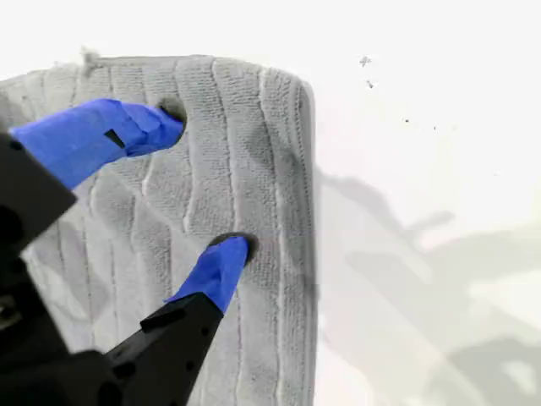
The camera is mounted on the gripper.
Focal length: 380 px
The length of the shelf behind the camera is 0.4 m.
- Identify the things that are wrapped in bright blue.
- The gripper's fingers.
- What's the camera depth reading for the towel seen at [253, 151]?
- around 6.4 inches
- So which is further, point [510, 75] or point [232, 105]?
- point [232, 105]
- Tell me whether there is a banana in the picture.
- No, there isn't.
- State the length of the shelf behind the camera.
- The shelf behind the camera is 0.4 m long.
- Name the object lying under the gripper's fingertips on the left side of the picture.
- It is a grey cloth that looks like a towel or mat.
